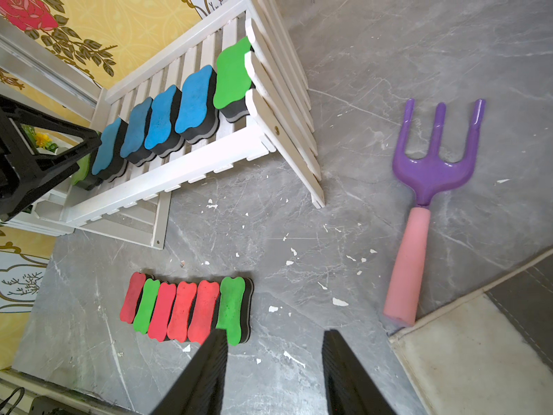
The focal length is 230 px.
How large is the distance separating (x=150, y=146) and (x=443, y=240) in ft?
0.973

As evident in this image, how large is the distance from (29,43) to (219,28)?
23.7 centimetres

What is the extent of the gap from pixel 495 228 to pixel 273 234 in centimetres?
22.1

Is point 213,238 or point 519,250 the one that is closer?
point 519,250

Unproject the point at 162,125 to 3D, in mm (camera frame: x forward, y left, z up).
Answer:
(228, 113, 76)

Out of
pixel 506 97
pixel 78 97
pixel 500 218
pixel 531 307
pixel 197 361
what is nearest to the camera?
pixel 197 361

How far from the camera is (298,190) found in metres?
0.315

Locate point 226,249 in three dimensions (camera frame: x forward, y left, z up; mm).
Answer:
(333, 73, -57)

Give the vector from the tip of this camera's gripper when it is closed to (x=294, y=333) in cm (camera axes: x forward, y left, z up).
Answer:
(16.3, -2.1, -7.8)

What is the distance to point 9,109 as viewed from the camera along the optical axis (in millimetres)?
170

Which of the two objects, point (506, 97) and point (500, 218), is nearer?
point (500, 218)

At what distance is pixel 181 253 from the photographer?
36.8 centimetres

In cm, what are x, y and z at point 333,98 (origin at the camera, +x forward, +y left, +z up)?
(33.9, -8.2, 14.6)

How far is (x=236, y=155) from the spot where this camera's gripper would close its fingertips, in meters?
0.130

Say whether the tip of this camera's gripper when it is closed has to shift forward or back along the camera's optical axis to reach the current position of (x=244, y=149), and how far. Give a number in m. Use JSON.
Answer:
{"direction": "forward", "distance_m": 0.085}

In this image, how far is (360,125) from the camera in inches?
12.06

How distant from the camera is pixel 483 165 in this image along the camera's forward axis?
9.22 inches

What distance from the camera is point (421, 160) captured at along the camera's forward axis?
25.5cm

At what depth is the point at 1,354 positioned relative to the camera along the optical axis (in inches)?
19.51

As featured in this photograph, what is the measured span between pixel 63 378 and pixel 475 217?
64.1 centimetres

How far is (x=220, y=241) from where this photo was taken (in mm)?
343

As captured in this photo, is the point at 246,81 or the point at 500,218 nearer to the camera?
the point at 246,81

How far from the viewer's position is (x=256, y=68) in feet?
0.547

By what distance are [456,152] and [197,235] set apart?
1.136ft

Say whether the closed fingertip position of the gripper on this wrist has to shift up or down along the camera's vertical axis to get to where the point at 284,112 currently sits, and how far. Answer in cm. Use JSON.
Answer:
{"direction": "up", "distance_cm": 12.7}

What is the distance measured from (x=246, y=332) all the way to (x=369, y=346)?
133mm

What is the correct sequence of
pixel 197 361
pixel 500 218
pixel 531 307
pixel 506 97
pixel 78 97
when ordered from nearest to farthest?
1. pixel 197 361
2. pixel 531 307
3. pixel 500 218
4. pixel 506 97
5. pixel 78 97
